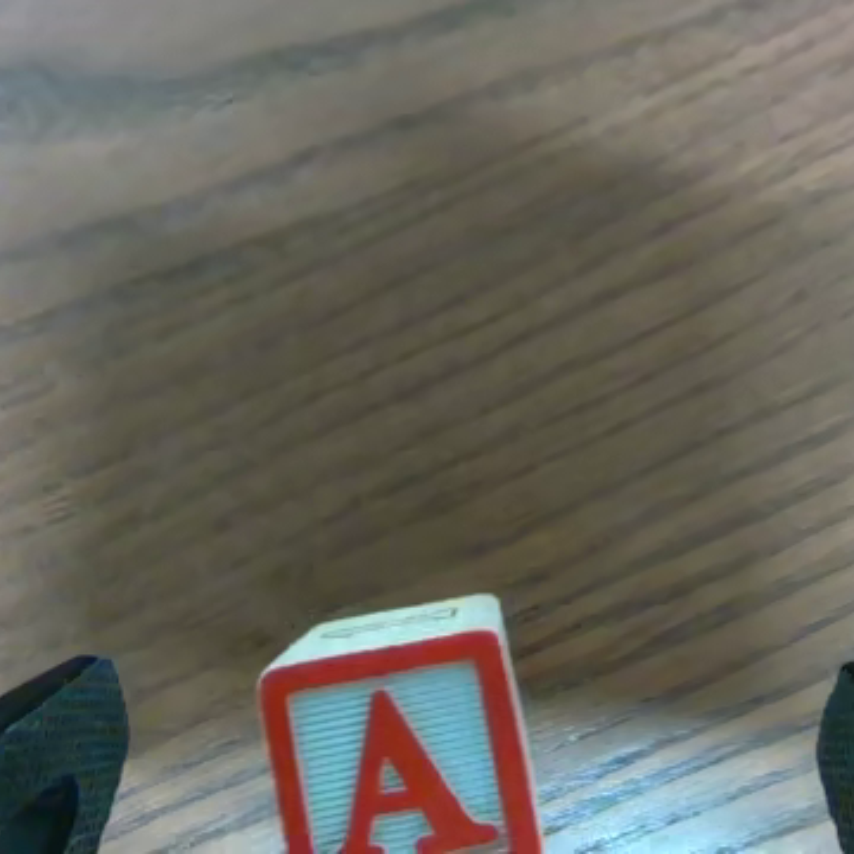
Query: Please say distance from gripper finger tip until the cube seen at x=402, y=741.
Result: About 0.009 meters.
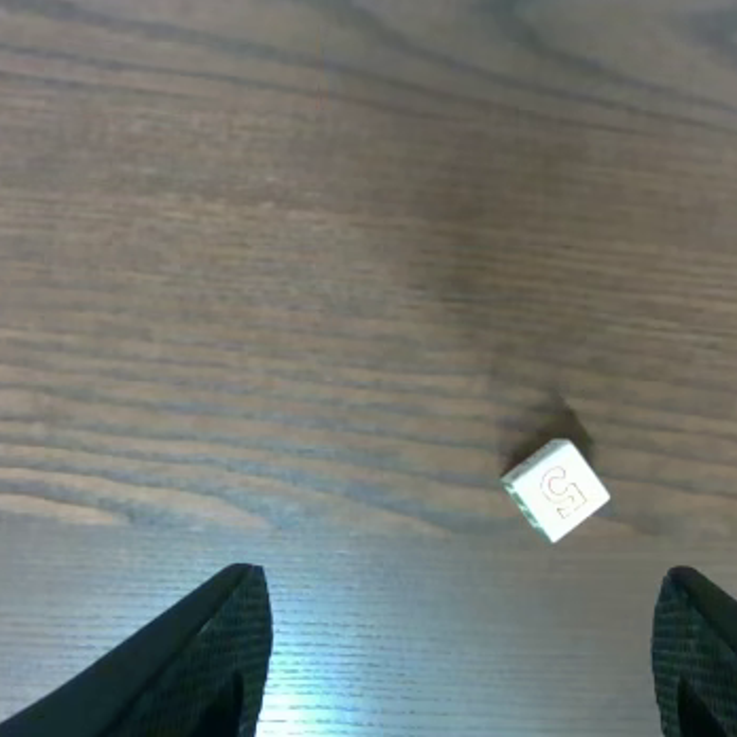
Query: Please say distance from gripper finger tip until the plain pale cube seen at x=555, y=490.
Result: About 0.189 meters.
